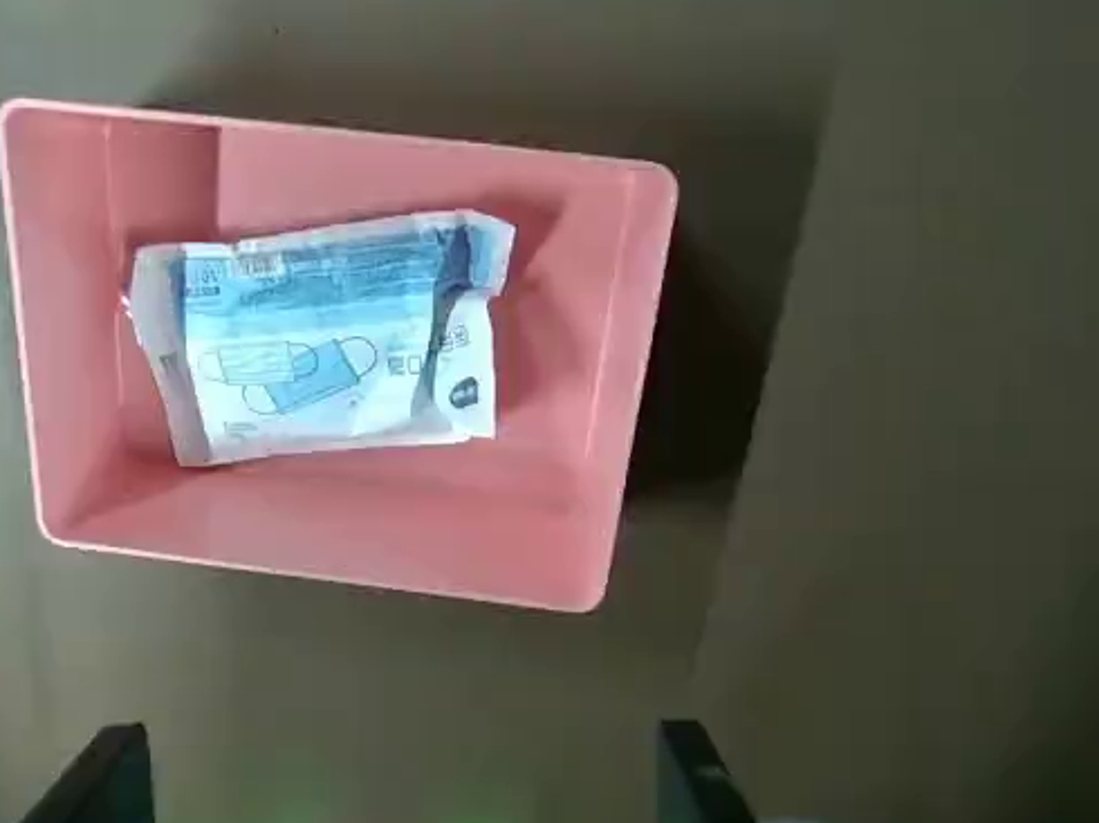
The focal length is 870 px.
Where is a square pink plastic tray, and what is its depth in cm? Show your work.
Pixel: (342, 575)
Edges: (293, 576), (340, 132)
Size in the image = √((340 − 293)² + (576 − 132)²) = 446 px
Physical size ≈ 25.2 cm
Distance = focal length × physical size ÷ size in the image = 870 × 25.2 ÷ 446 = 49.2 cm
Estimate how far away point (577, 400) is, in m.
0.539
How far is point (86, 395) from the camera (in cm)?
50.8
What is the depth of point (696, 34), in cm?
45.6
